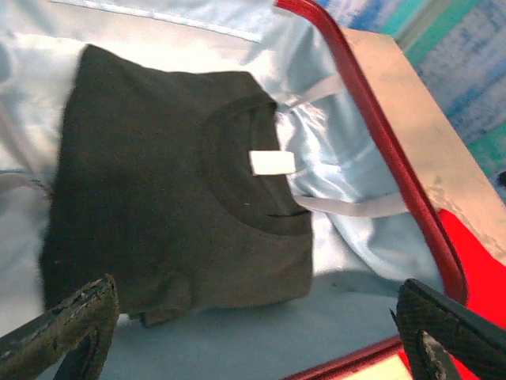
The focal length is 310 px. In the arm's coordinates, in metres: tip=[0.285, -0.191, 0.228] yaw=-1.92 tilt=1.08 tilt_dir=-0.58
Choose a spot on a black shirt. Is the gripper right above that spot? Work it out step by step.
Black shirt: at (174, 182)
Going straight down, the gripper lands at: (168, 347)
Error right in the image ≈ -0.016 m
Error up in the image ≈ 0.137 m
Image right, in the arm's axes = (cos(yaw), sin(yaw)) = (cos(-1.92), sin(-1.92)) = (-0.342, -0.940)
Image up, in the arm's axes = (-sin(yaw), cos(yaw)) = (0.940, -0.342)
Move = error right × image right + error up × image up = -0.016 × (-0.342, -0.940) + 0.137 × (0.940, -0.342) = (0.134, -0.032) m
New position = tip + move = (0.285, -0.191) + (0.134, -0.032) = (0.419, -0.223) m
Distance to move = √(0.134² + (-0.032)²) = 0.138 m
Lined up (within 0.02 m)? 0.138 ≥ 0.02, so no
